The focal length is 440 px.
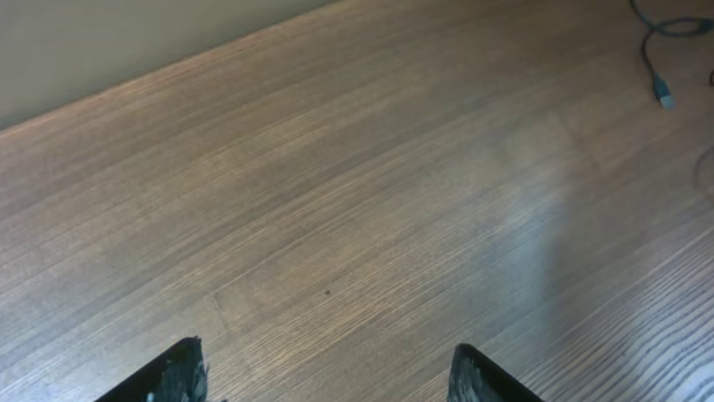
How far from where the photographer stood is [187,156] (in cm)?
48.4

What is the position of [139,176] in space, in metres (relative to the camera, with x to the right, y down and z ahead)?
(-0.240, -0.027, 0.467)

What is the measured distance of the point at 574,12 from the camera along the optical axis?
666mm

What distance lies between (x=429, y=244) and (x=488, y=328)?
0.106m

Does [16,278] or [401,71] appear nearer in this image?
[16,278]

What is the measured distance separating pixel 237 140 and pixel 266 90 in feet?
0.257

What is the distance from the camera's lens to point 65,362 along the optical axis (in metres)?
0.385

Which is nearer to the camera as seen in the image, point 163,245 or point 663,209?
point 163,245

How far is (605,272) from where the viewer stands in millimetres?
504

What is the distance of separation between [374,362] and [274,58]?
0.384m

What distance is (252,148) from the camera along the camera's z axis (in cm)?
50.0

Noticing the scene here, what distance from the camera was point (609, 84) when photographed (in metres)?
0.619

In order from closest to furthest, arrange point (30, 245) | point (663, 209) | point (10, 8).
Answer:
point (10, 8), point (30, 245), point (663, 209)

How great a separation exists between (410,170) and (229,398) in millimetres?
311

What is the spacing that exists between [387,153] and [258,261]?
0.197 metres

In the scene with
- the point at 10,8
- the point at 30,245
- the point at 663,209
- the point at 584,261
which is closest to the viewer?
the point at 10,8

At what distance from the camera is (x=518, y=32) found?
2.078ft

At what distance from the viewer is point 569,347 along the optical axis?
464 mm

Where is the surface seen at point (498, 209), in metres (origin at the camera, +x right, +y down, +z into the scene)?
(0.163, 0.010, 0.516)

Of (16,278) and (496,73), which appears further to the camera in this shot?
(496,73)

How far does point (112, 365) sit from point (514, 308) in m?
0.406

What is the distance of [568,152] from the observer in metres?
0.562

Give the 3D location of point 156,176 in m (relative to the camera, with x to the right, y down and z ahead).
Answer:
(-0.222, -0.027, 0.470)
